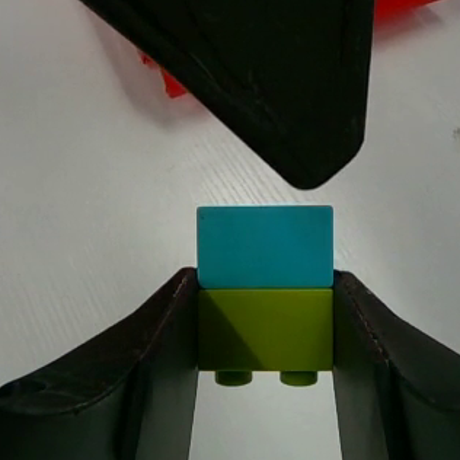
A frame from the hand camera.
- If the photo were read like a map with north at the top, which of the teal-blue brick seen at (251, 246) or the lime-green brick seen at (251, 328) would be further south?
- the lime-green brick
- Trimming the picture strip by strip from its bottom, does the teal-blue brick seen at (251, 246) survive longer than the lime-green brick seen at (251, 328)?
- yes
